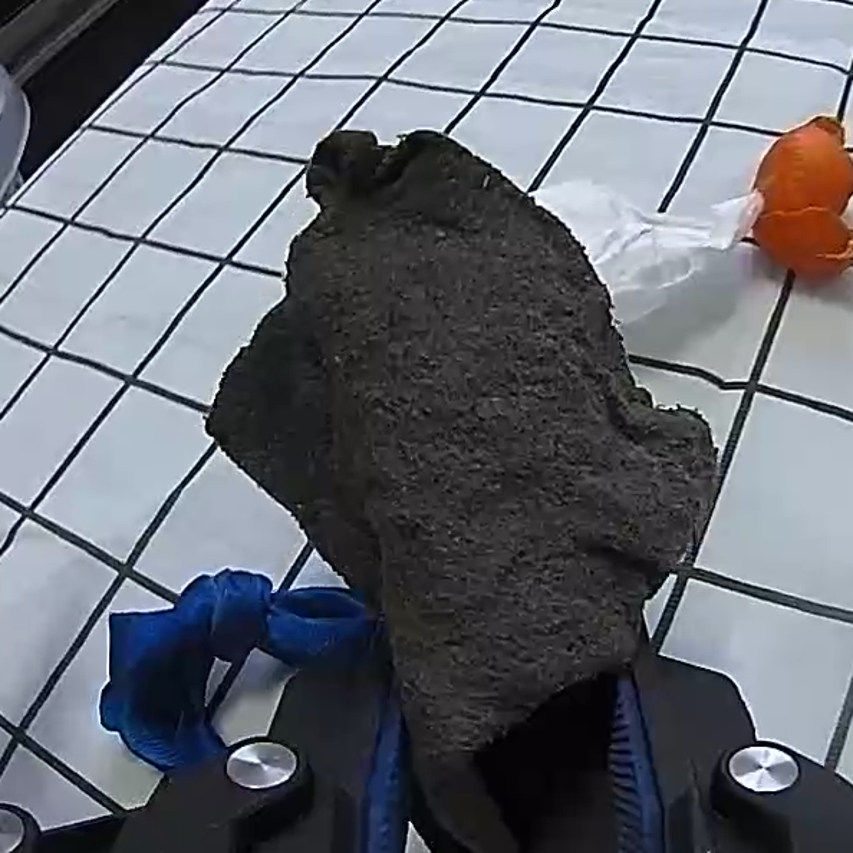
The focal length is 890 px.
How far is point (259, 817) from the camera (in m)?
0.072
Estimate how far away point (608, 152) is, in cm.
25.4
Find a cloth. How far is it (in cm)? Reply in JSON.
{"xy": [461, 424], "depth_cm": 10.2}
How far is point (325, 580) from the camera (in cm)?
18.3
